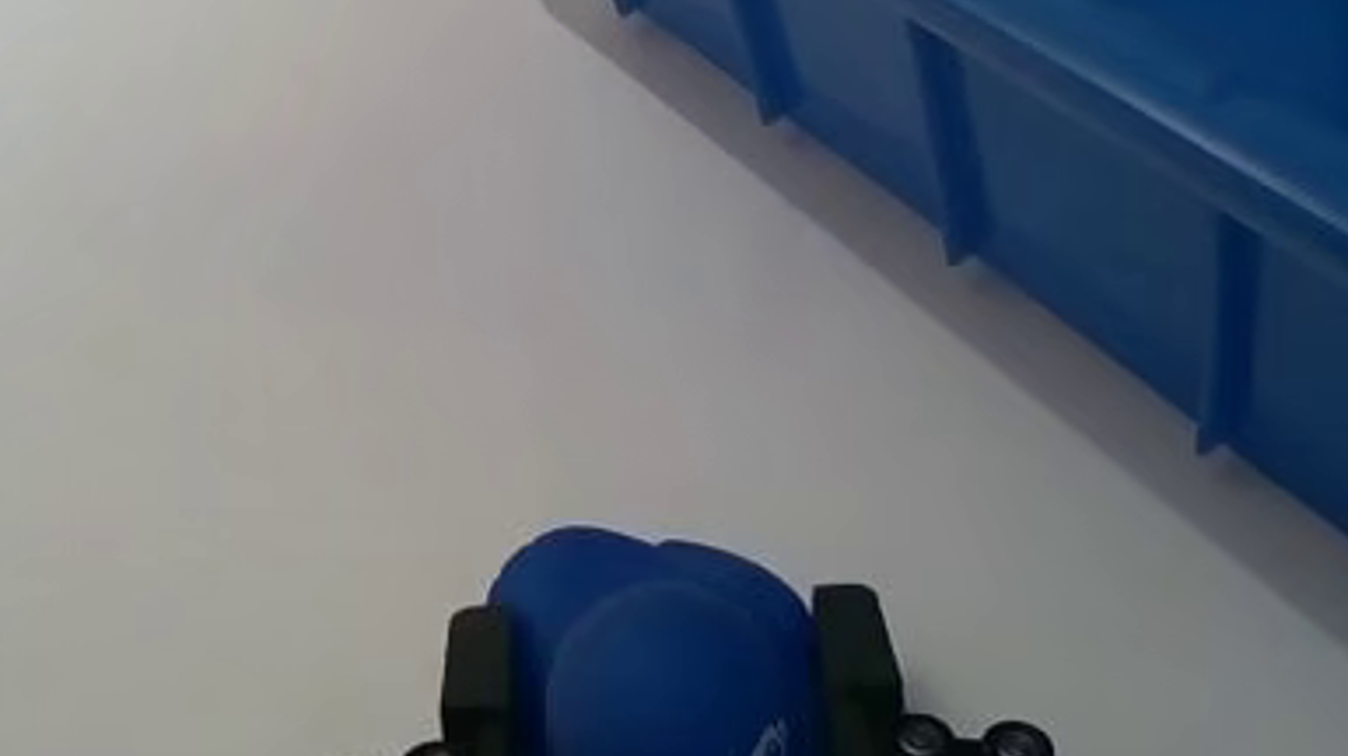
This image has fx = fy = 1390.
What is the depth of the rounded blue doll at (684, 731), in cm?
16.2
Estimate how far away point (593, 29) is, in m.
0.276
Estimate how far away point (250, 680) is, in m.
0.204
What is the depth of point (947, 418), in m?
0.196
